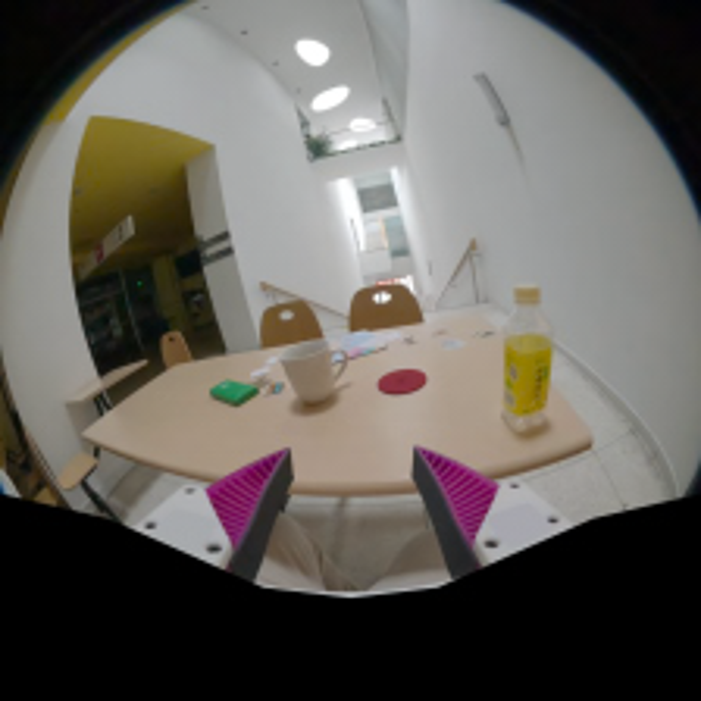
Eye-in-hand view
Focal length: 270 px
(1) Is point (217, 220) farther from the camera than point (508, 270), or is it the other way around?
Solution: Point (217, 220) is deeper.
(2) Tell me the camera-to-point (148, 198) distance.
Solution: Approximately 3.33 metres.
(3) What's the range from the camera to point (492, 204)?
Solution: 2.49 metres, roughly.
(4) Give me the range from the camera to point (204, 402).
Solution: About 0.58 metres.
